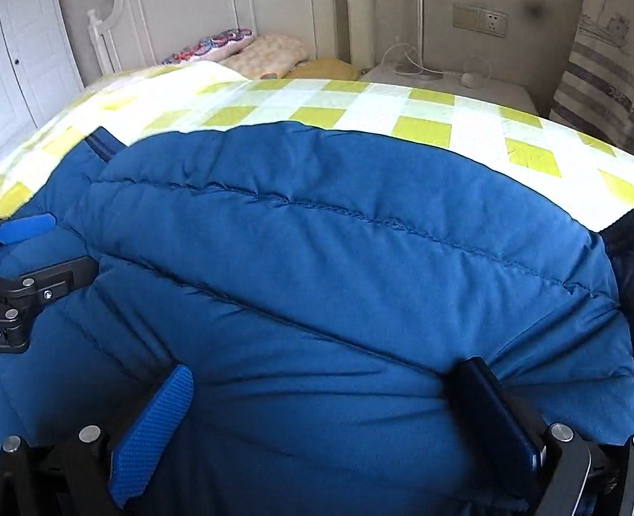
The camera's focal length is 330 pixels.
What distance separates the point at x=361, y=352 from the camera, in cm? No need to be exact.
12 cm.
Distance, the point at x=151, y=206 to the point at x=133, y=380, in cm? No need to be exact.
10 cm.
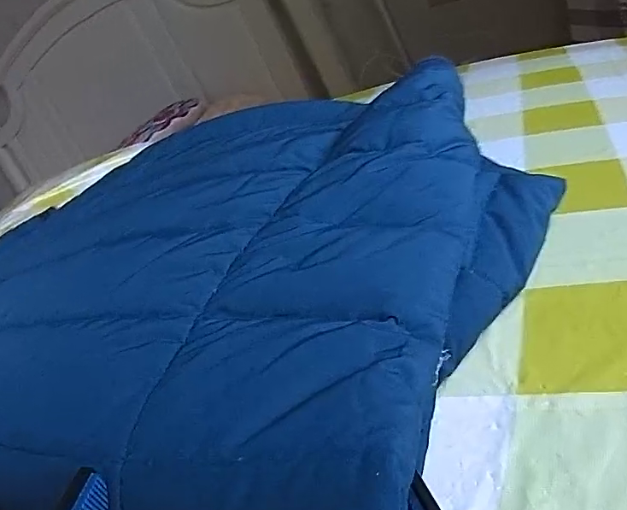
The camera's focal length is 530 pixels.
What distance separates the point at x=254, y=82 from the camera, in cm? No need to be exact.
135 cm.
Distance, the point at x=230, y=395 to the point at x=496, y=94, in cm? No need to be exact.
36 cm.
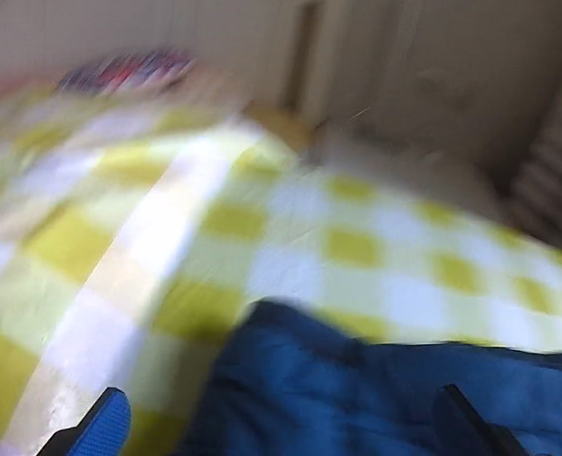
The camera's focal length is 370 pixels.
What distance separates the point at x=153, y=397 from the camera, in cm? No need to be exact.
18 cm.
Distance, the point at x=150, y=65 to the point at x=346, y=112, in cm? No need to be exact.
56 cm.
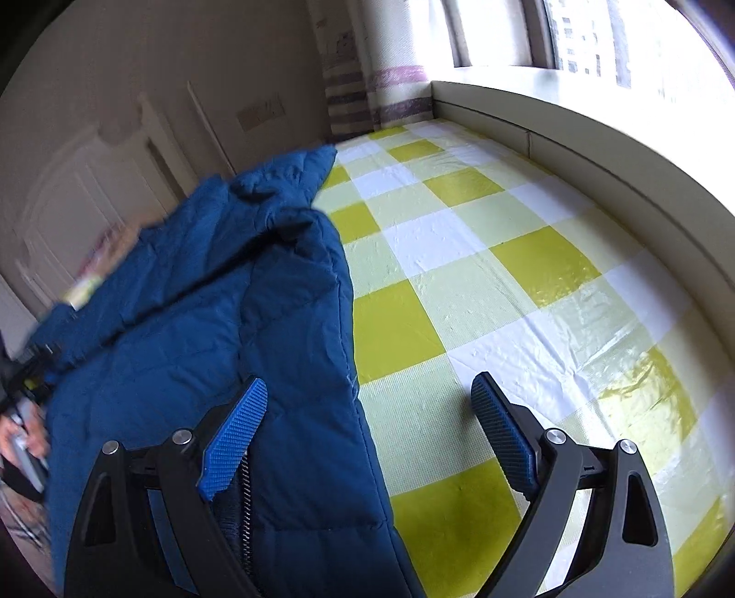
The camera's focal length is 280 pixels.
What distance separates the point at x=588, y=428 from the camera, in cm? No need to be exact.
9 cm.
Distance, the point at x=398, y=532 to the point at x=588, y=428, in cm? No need to be exact.
10 cm.
